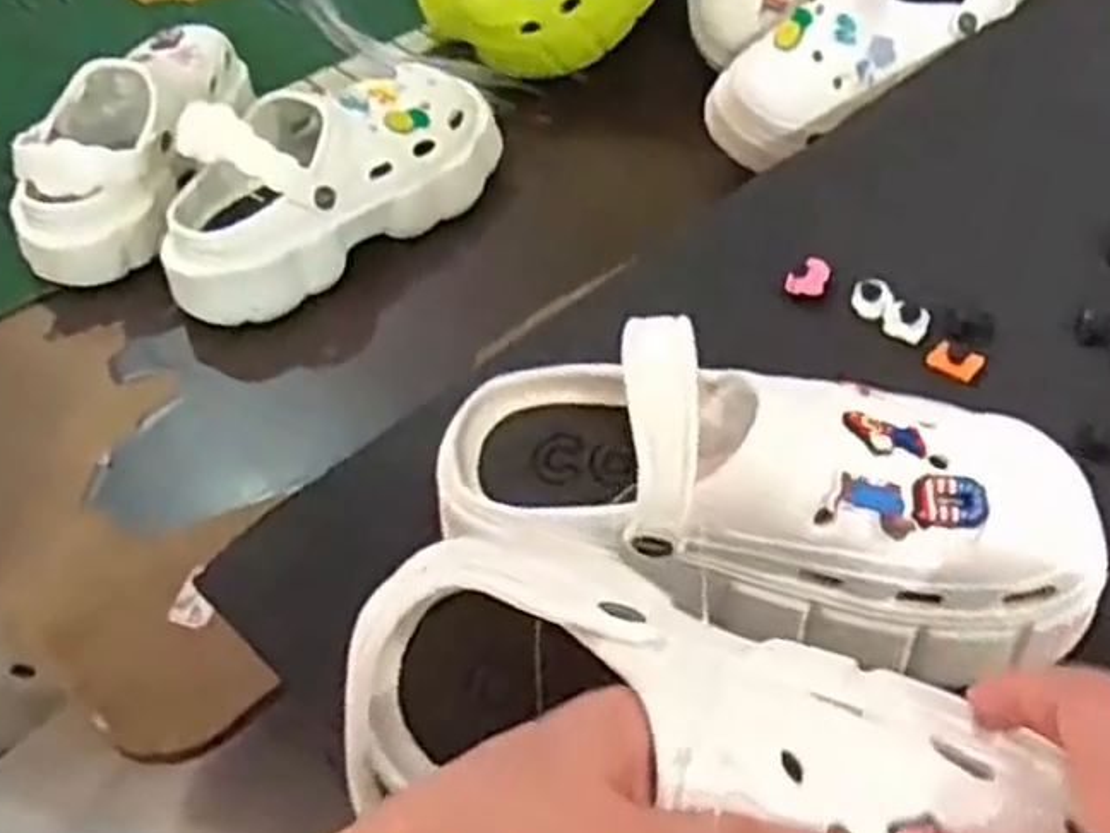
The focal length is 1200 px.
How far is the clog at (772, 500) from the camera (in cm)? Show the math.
Opposite edges: (465, 399), (1100, 597)
Real size ≈ 24.7 cm
Size in pixels = √((1100 − 465)² + (597 − 399)²) = 665 px
Depth = focal length × real size ÷ size in pixels = 1200 × 24.7 ÷ 665 = 44.6 cm
